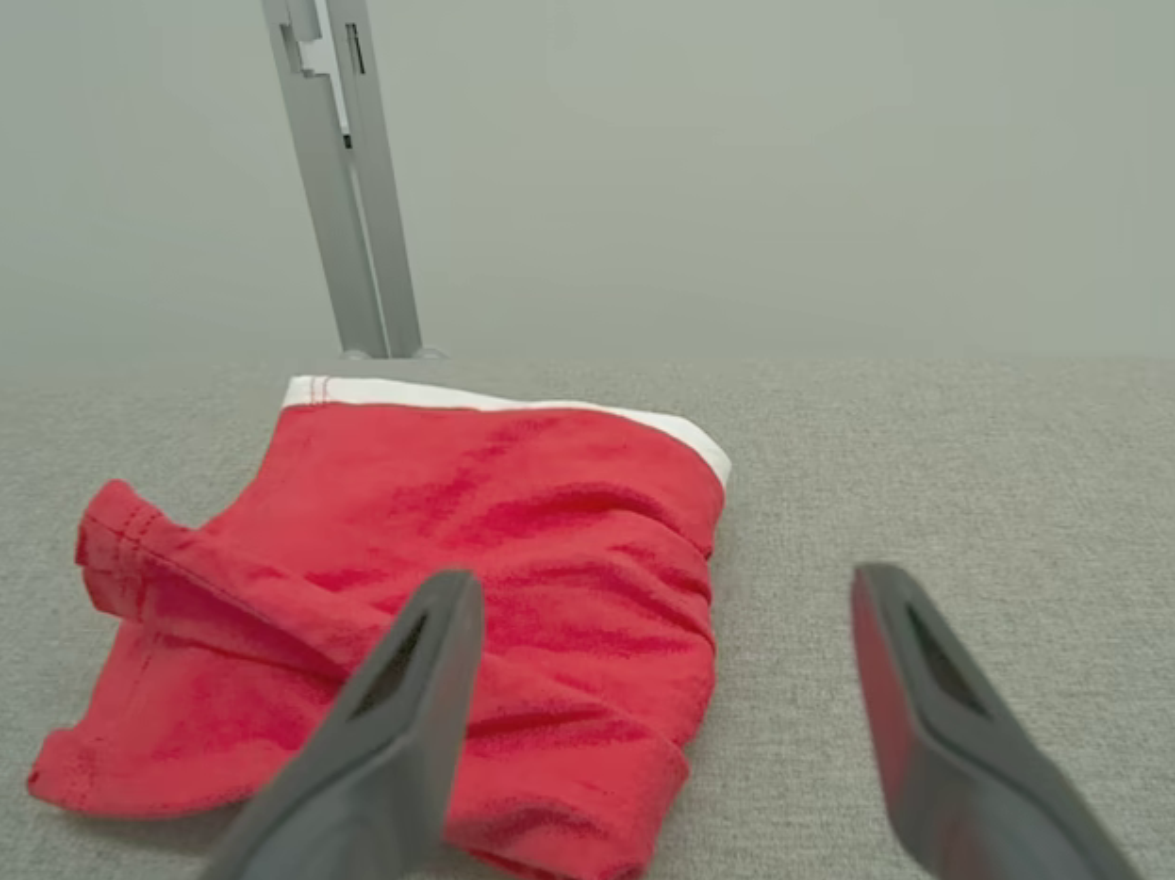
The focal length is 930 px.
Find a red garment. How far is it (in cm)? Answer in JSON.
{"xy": [561, 498], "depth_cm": 28.2}
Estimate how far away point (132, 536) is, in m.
0.223
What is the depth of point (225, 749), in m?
0.225
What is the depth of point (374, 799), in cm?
7.9
